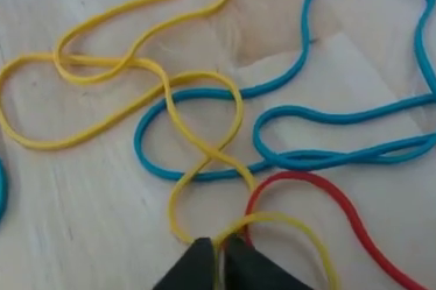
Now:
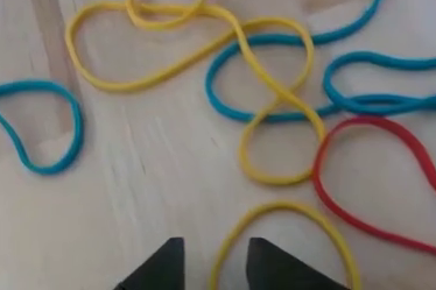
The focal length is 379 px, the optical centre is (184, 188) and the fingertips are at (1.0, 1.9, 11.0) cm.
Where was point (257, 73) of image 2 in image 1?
[182, 133]
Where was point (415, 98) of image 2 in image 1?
[342, 153]
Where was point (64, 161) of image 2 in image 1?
out of view
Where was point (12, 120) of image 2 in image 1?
out of view
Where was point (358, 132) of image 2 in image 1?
[288, 186]
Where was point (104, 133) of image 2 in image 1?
[29, 195]
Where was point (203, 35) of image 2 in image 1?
[135, 88]
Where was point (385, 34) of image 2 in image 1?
[313, 87]
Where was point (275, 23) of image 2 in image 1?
[205, 77]
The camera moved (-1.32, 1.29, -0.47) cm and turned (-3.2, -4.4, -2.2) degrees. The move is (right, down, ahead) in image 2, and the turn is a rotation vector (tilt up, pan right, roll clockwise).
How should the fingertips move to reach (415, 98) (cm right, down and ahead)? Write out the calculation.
In image 1: (342, 153)
Lens distortion: small
Without the rotation = (342, 153) rotated by (3.2, 4.4, 2.2) degrees = (380, 137)
Shift in y = 137 − 98 = 39 px
Pixels from centre = 137 − 188 = -51 px
Depth = (focal length × move down − pixels from centre × move ahead) ÷ shift = (379 × 1.29 − (-51) × (-0.47)) ÷ 39 = (488.91 − 23.97) ÷ 39 = 464.94 ÷ 39 = 11.9 cm
Right of the camera ≈ 7.4 cm
Down from the camera ≈ -2.9 cm
Offset = (right, down, depth) − fingertips = (7.4, -2.9, 11.9) − (1.0, 1.9, 11.0) = (6.4, -4.8, 0.9) cm
Between the fingers? no
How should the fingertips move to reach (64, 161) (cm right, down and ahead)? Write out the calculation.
In image 1: out of view, so can't triangulate
Depth ≈ 12.8 cm
Right of the camera = (x − centre x) × depth ÷ focal length = (64 − 184) × 12.8 ÷ 379 = -4.1 cm
Down from the camera = (y − centre y) × depth ÷ focal length = (161 − 188) × 12.8 ÷ 379 = -0.9 cm
Offset = (right, down, depth) − fingertips = (-4.1, -0.9, 12.8) − (1.0, 1.9, 11.0) = (-5.1, -2.8, 1.8) cm
Between the fingers? no
